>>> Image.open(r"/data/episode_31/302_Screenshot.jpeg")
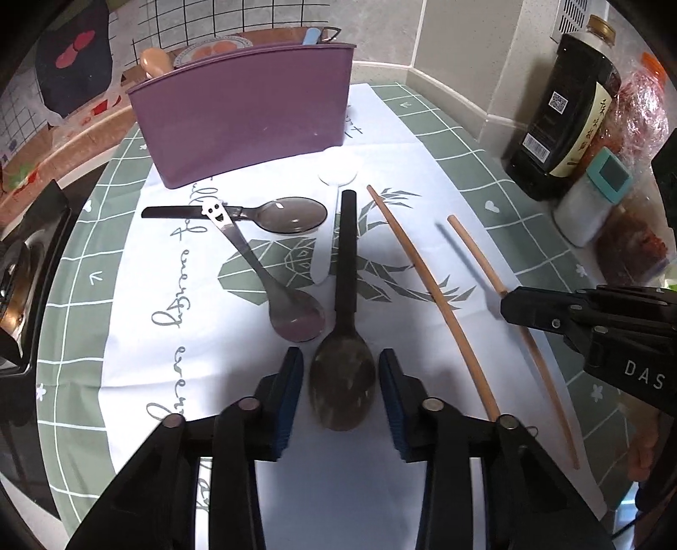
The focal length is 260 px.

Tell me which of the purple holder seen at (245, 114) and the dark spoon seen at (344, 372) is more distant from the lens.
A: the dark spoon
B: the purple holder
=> B
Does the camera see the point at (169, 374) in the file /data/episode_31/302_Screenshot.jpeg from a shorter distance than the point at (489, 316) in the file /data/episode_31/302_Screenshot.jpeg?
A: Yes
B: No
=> A
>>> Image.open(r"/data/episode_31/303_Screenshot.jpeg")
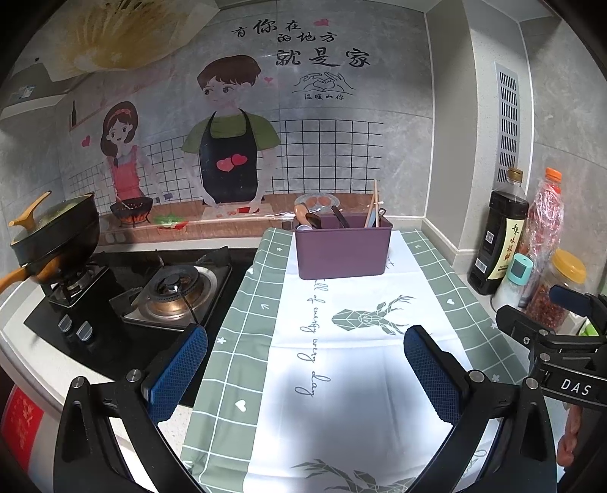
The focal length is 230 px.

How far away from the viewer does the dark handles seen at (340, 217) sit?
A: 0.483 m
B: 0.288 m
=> A
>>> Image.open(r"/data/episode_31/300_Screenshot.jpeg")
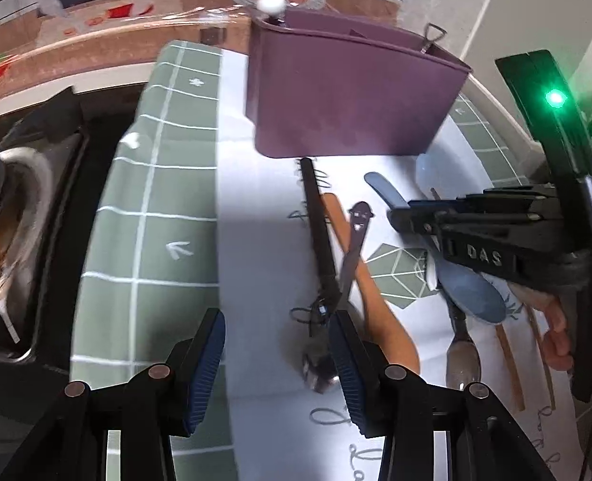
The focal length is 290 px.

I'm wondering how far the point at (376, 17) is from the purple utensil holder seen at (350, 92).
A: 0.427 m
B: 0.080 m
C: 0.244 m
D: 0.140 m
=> C
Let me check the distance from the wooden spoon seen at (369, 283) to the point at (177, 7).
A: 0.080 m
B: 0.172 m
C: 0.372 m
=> C
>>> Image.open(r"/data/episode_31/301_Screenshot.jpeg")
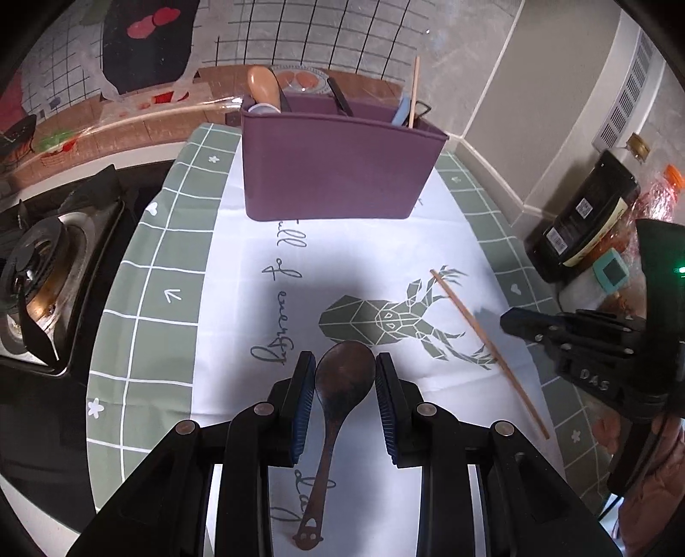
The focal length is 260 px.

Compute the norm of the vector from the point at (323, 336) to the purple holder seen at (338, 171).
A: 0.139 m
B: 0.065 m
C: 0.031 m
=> A
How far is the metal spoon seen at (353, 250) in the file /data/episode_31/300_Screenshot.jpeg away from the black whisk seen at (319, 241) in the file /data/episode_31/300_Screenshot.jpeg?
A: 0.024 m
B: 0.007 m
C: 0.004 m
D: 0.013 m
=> A
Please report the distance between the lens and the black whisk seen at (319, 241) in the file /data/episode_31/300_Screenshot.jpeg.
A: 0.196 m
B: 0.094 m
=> A
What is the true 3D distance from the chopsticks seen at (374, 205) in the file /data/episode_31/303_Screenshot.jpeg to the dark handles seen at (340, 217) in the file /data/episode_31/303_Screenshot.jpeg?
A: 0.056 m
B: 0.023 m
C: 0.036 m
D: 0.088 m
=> D
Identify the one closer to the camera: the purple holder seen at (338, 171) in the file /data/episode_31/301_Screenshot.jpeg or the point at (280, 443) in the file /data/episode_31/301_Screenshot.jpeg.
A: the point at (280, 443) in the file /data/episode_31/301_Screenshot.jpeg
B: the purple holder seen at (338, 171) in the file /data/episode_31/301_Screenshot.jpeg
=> A
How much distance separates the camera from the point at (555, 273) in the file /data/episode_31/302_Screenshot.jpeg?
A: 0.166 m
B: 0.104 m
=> A
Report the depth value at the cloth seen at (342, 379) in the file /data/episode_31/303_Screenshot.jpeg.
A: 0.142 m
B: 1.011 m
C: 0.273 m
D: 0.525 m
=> C
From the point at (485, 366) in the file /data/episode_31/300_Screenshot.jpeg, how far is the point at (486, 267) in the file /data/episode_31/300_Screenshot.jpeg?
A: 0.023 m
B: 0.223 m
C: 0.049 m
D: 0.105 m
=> D
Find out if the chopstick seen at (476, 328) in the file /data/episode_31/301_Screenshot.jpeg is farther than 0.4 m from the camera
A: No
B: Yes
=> A
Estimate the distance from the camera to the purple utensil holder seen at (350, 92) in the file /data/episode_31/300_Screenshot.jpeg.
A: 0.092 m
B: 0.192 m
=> B
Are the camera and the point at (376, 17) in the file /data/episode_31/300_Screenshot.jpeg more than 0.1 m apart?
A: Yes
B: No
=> A
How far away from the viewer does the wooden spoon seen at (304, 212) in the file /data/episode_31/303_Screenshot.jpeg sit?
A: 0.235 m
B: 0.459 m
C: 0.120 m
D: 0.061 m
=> B
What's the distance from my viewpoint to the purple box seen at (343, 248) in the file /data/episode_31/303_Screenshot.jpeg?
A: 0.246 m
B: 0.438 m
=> B
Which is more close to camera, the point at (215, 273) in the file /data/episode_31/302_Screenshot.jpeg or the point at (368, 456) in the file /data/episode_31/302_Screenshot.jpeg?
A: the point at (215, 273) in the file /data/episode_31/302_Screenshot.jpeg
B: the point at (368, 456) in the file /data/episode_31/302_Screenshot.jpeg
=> B
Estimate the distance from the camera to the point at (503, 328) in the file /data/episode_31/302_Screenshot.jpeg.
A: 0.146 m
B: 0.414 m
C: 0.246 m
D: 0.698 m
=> A
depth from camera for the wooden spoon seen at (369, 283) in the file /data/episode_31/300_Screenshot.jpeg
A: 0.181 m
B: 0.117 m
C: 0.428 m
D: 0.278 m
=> A
